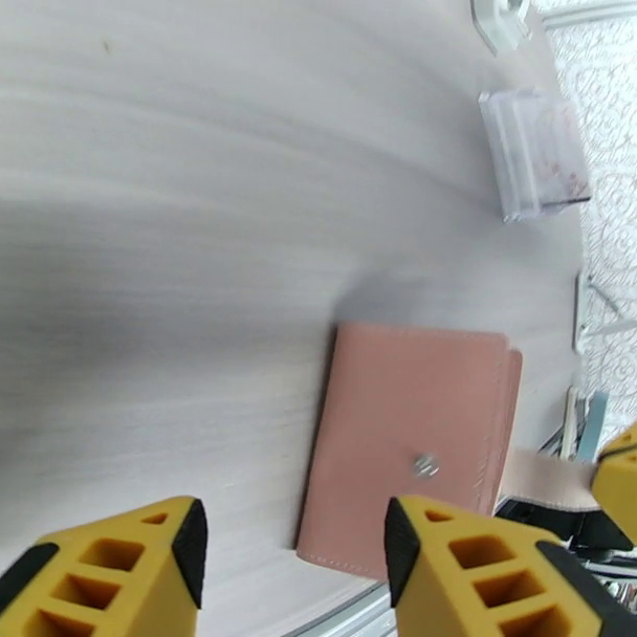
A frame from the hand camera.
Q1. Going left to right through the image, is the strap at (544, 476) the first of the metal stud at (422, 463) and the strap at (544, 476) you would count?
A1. No

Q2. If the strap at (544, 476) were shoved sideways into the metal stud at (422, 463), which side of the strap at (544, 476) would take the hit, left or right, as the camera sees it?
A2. Left

